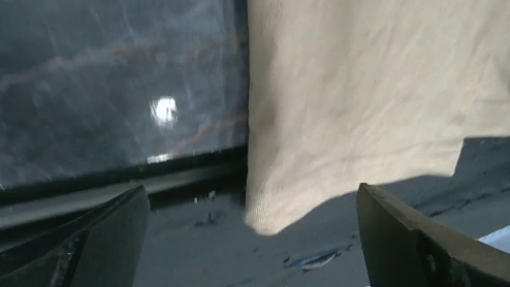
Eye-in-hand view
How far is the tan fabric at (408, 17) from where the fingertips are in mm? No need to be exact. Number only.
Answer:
99
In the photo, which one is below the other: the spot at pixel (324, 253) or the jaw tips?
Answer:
the spot at pixel (324, 253)
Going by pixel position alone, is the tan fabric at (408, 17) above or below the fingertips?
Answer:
above
